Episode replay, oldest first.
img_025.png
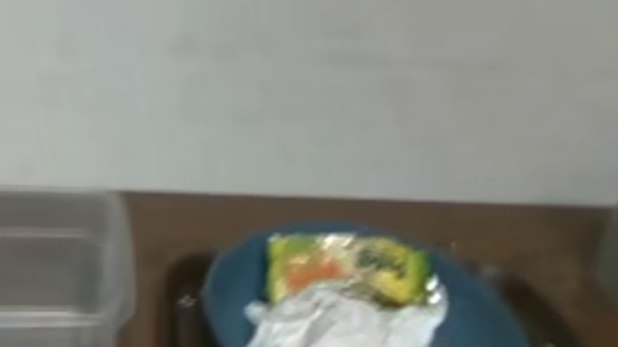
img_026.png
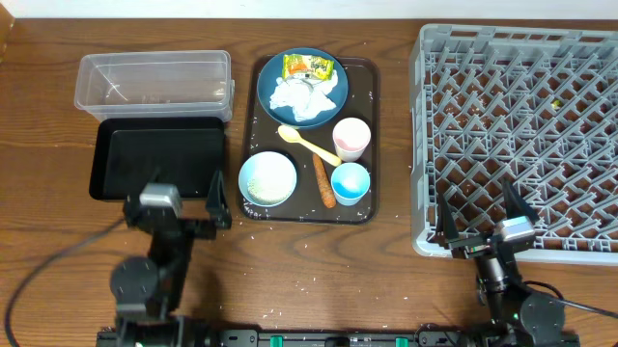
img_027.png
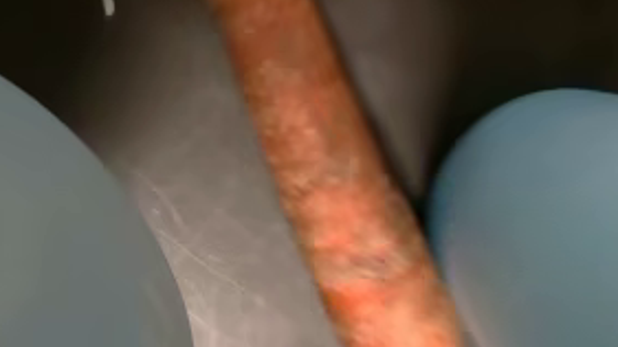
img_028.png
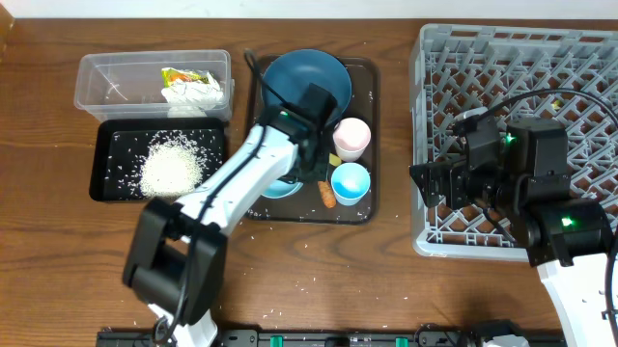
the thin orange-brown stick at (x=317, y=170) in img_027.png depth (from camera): 15 centimeters
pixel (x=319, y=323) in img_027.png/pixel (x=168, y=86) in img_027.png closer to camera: pixel (x=168, y=86) in img_027.png
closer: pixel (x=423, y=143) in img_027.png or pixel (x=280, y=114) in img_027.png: pixel (x=280, y=114) in img_027.png
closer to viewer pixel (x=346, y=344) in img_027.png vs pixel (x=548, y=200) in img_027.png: pixel (x=548, y=200) in img_027.png
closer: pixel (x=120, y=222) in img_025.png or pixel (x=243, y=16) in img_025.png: pixel (x=120, y=222) in img_025.png
